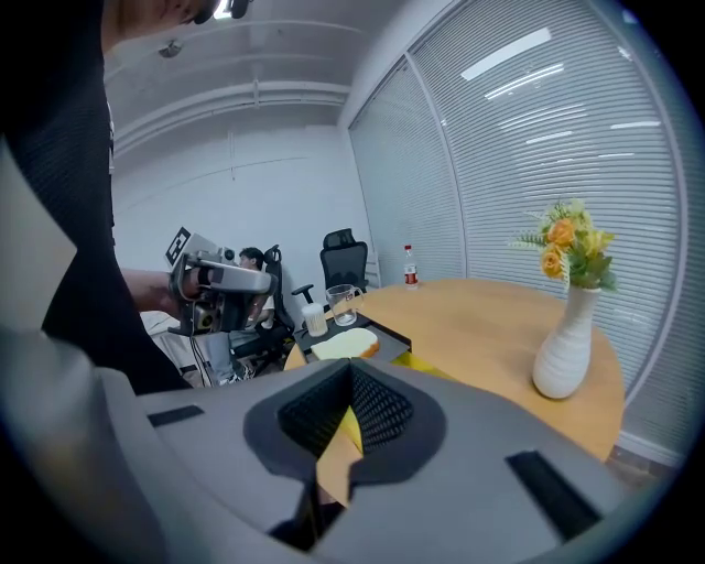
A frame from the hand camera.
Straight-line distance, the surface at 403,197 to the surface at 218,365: 183 cm.
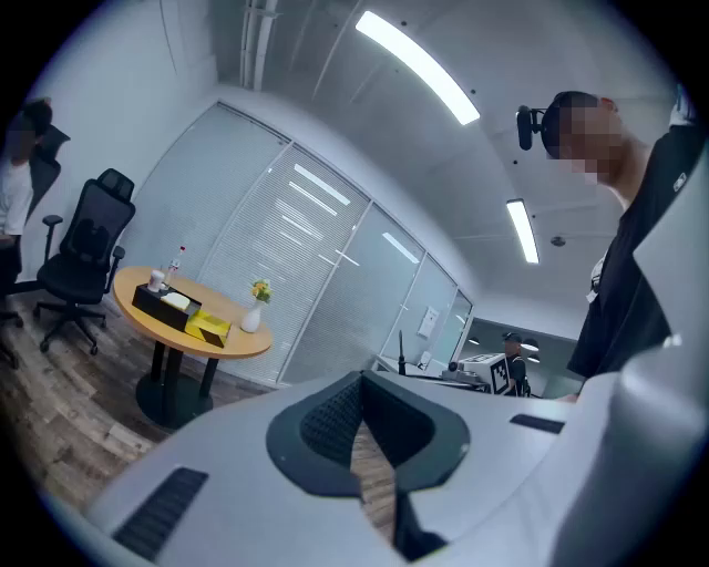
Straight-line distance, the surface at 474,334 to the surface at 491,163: 324 cm.
